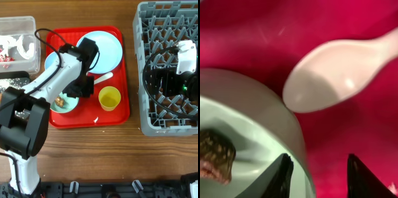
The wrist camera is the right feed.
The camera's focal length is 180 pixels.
how far away is the pale bowl near column 248, row 104 from the camera in this shot
In m, please. 0.080 metres
how far away is the spot at pixel column 320, row 189 from the camera in this shot
In m, please. 0.158 metres
how far away is the spot at pixel column 201, row 32 from the camera in this shot
In m, please. 0.100 metres
